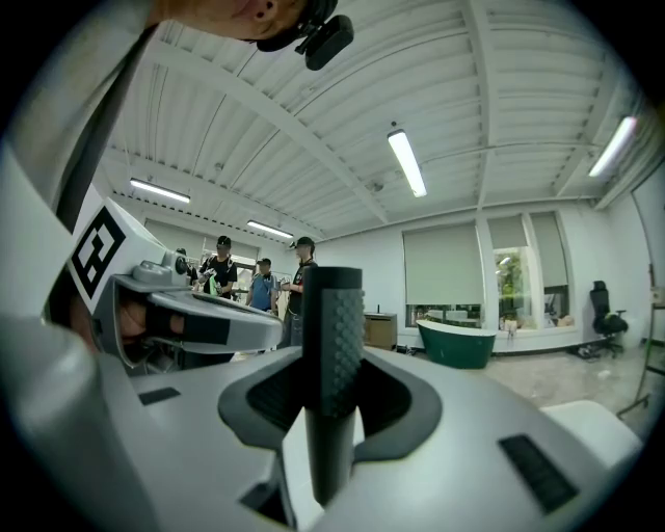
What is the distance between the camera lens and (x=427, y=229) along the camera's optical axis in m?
2.979

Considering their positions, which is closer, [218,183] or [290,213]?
[218,183]

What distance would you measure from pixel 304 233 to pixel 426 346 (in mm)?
3840

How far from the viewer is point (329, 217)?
351.8 centimetres

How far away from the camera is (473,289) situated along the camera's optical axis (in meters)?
2.339

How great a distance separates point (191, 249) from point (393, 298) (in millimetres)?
5329

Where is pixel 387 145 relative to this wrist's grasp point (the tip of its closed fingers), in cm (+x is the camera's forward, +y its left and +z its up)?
(148.9, -64.8, 156.1)

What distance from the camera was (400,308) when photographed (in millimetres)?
3072

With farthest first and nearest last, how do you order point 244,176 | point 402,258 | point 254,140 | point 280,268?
point 280,268 > point 402,258 > point 244,176 > point 254,140

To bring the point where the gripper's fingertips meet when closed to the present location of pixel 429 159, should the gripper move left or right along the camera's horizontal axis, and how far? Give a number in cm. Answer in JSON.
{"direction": "right", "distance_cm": 128.7}

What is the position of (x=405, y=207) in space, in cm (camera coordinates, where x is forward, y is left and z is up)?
(290.5, -143.0, 123.7)

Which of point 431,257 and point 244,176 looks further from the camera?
point 431,257

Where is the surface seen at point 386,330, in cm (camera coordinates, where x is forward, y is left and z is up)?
(259.5, -90.0, -110.4)

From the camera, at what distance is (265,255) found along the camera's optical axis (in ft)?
16.072

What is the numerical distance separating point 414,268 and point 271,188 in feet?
10.364

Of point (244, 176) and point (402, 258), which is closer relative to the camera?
point (244, 176)

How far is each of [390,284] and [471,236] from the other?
1.918 meters

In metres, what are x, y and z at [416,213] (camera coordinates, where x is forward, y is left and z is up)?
(2.874, -1.637, 1.109)

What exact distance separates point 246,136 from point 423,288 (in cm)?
379.5

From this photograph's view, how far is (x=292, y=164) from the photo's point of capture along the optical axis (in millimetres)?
1964

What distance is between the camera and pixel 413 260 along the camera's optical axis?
3.100 metres

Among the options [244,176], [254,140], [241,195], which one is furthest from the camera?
[241,195]

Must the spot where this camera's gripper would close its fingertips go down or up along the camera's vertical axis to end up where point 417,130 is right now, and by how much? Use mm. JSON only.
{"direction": "up", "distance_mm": 1608}

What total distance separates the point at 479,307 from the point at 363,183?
3.012 m

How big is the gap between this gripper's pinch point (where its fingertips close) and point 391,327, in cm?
281.9

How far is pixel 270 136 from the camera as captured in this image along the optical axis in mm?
1465

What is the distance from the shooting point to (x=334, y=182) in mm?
2354
